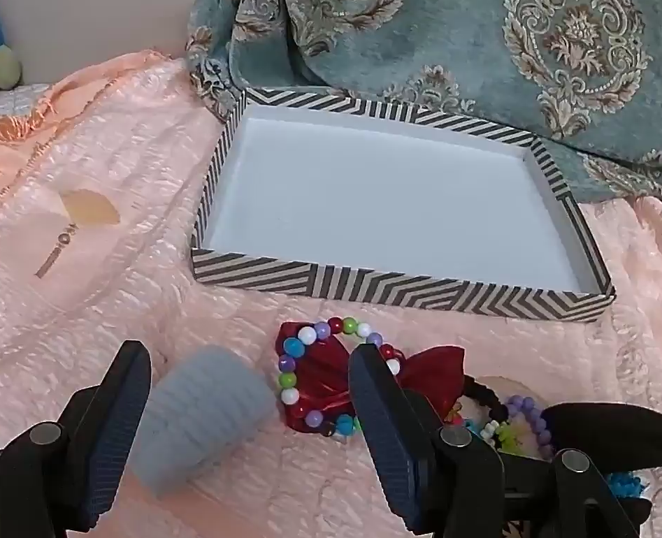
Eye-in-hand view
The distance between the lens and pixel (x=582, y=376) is 28.2 cm.
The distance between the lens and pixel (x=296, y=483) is 20.7 cm.
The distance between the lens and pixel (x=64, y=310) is 25.5 cm.
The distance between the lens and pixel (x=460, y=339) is 29.2 cm.
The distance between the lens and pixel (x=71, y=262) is 28.6 cm.
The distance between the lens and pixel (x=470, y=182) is 41.2 cm.
